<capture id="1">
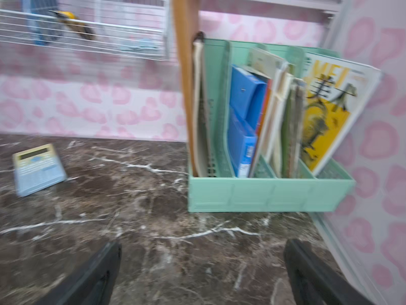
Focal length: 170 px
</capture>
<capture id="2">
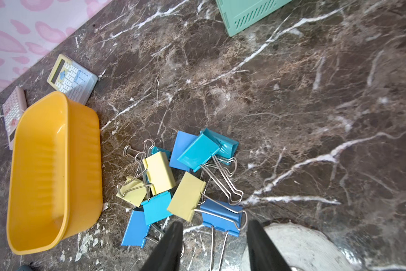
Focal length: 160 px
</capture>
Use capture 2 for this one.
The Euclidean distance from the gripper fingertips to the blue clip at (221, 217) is 10.0 cm.
